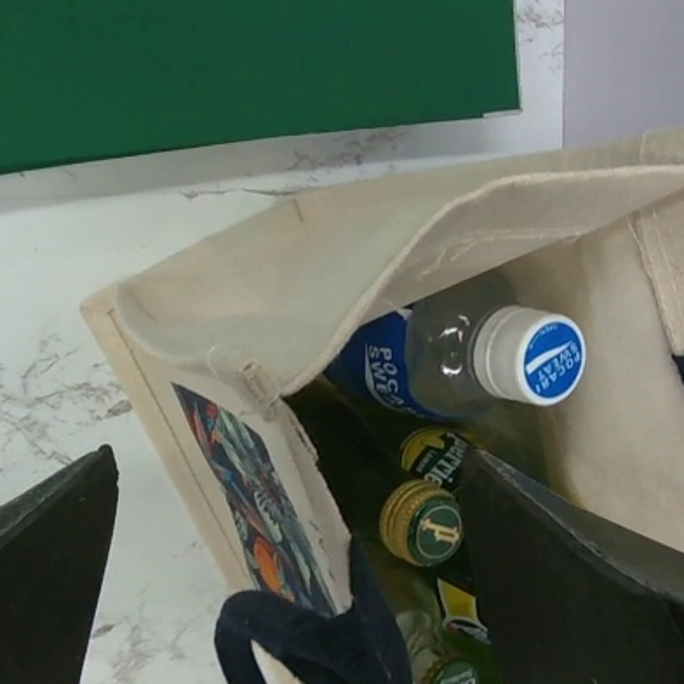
- If the blue-capped bottle near x=465, y=348 were slid sideways to the nearer side edge of the photo, which edge would it reach, left or right?
= right
- If only the right half of the picture were kept, would the blue-capped bottle near x=465, y=348 be cropped out?
= no
